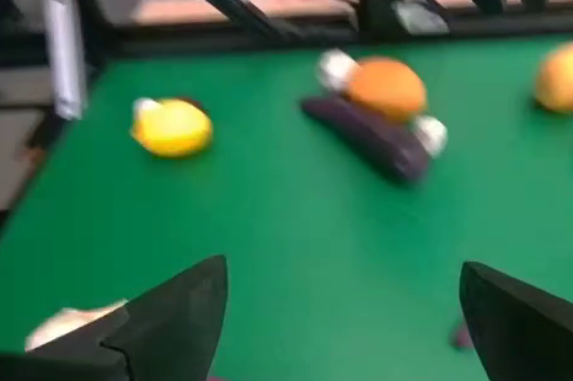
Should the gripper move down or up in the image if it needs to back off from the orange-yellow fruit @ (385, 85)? down
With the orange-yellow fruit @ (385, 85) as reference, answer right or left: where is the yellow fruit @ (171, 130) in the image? left
